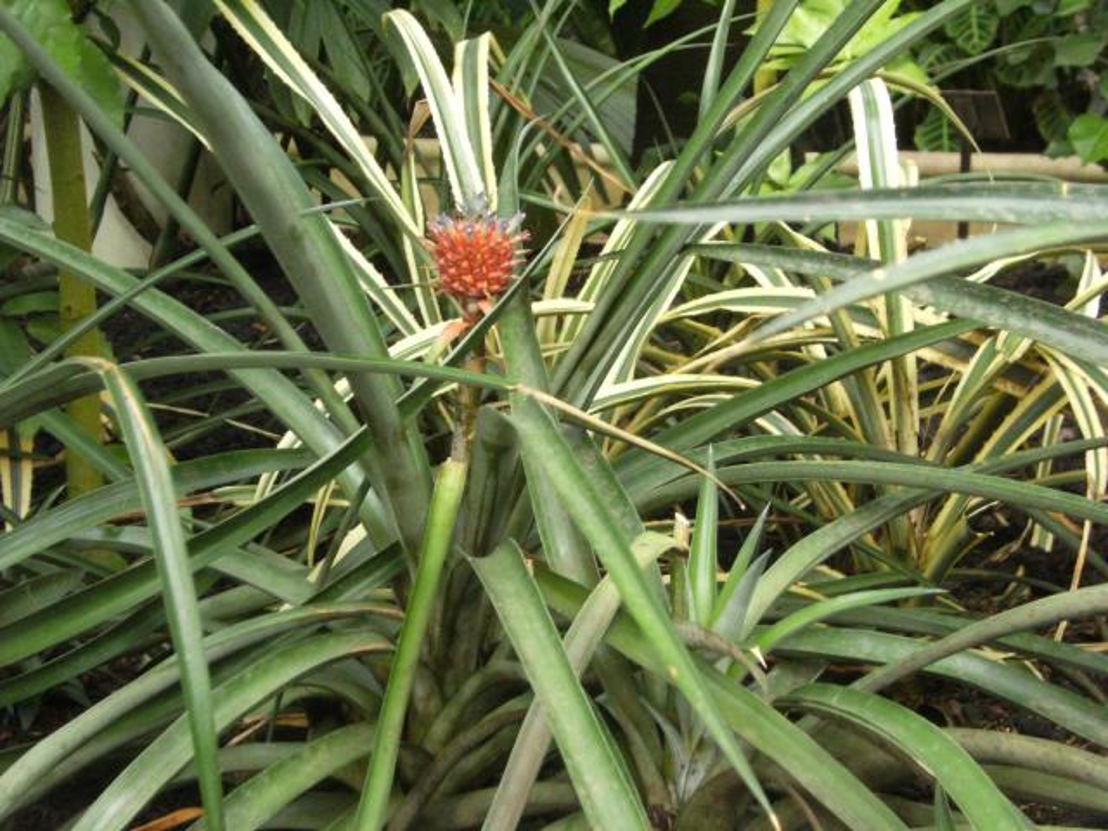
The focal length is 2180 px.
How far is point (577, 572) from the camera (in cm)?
184.3
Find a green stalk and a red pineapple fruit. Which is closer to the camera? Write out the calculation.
Green stalk: at (68, 281), depth ≈ 233.2 cm
Red pineapple fruit: at (475, 255), depth ≈ 177.0 cm
Compare the depths: 177.0 < 233.2
Closer: red pineapple fruit
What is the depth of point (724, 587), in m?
1.779
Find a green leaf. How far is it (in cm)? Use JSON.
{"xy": [705, 549], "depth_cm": 177.3}
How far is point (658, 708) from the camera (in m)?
1.799
